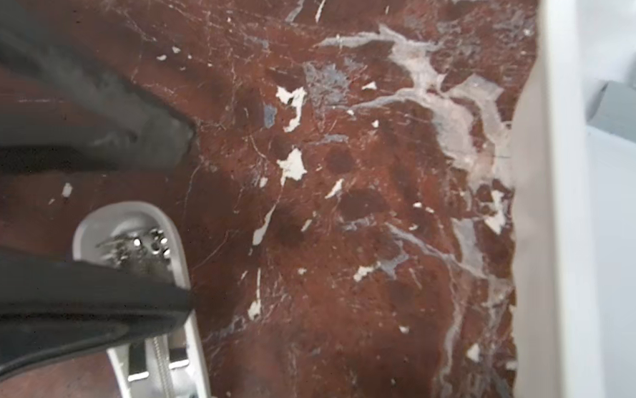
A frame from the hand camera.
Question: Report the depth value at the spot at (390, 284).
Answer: It's roughly 0.153 m from the lens.

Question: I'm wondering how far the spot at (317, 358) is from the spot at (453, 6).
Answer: The distance is about 0.125 m.

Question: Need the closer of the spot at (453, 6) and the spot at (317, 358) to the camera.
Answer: Going with the spot at (317, 358).

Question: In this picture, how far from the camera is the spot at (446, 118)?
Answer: I'd estimate 0.168 m.

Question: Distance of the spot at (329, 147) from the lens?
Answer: Roughly 0.167 m from the viewpoint.

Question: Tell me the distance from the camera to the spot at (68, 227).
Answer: Estimated at 0.163 m.

